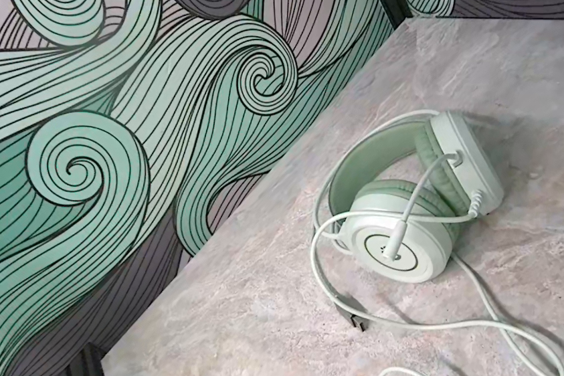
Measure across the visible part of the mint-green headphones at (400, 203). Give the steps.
Real size ≈ 15.2 cm
Endpoints: (355, 256), (468, 125)
Size in pixels = √((468 - 355)² + (256 - 125)²) = 173 px
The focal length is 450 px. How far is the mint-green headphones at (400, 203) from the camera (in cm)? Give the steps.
Depth = focal length × real size / size in pixels = 450 × 15.2 / 173 = 39.5 cm
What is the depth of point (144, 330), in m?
0.652
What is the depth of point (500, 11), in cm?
65.3
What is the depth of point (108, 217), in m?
0.670
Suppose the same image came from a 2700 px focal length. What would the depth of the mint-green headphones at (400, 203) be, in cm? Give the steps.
Depth = focal length × real size / size in pixels = 2700 × 15.2 / 173 = 237.2 cm
